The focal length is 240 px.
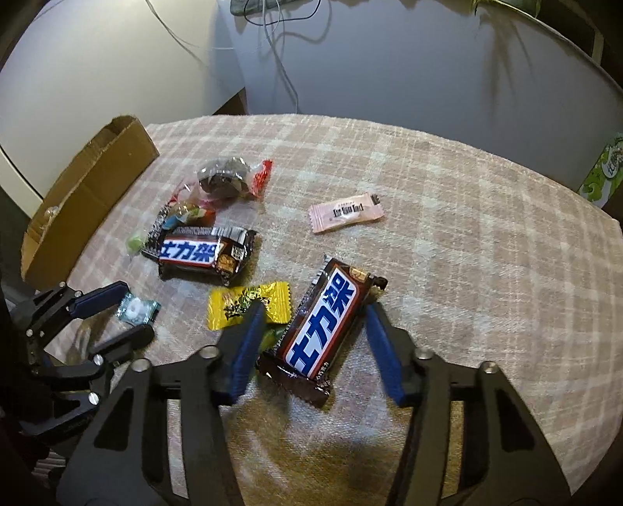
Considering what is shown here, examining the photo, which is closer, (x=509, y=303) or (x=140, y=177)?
(x=509, y=303)

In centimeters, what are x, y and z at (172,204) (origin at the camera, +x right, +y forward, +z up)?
(-11.0, 16.0, 3.1)

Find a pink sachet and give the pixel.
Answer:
(346, 212)

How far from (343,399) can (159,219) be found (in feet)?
0.639

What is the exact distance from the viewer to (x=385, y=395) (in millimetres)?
104

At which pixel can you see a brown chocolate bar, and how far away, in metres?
(322, 331), 0.108 metres

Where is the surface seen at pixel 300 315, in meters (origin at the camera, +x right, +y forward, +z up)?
(-0.006, 0.113, -0.034)

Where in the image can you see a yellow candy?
[245,302]

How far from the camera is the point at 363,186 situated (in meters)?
0.172

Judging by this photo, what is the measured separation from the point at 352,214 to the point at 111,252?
0.236 metres

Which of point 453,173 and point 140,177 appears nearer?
point 453,173

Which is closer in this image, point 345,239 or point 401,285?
point 401,285

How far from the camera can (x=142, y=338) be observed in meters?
0.126

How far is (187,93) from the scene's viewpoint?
445 mm

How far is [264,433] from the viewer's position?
0.324ft

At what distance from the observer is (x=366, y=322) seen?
0.374 ft

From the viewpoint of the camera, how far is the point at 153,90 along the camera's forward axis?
1.157 ft

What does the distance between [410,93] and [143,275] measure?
645 millimetres

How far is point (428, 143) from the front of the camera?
18.6 cm

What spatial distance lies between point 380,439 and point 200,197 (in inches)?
7.87
